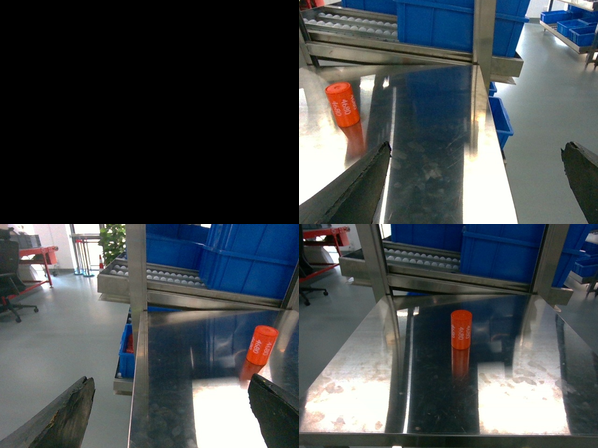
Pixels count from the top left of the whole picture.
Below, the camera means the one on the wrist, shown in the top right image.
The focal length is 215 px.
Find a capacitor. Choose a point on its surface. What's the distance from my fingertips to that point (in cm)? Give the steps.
Where the fingertips would meet: at (475, 147), depth ≈ 10.1 cm
Capacitor: at (343, 104), depth ≈ 42.1 cm
Forward = object depth - fingertip depth = 42.1 - 10.1 = 32.0 cm
Right of the fingertips ≈ -23.2 cm
Down from the fingertips ≈ -1.1 cm
Total distance = √(forward² + right² + down²) = √(32.0² + (-23.2)² + (-1.1)²) = 39.5 cm
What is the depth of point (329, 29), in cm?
91.8
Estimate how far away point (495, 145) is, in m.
0.405
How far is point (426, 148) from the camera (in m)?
0.399
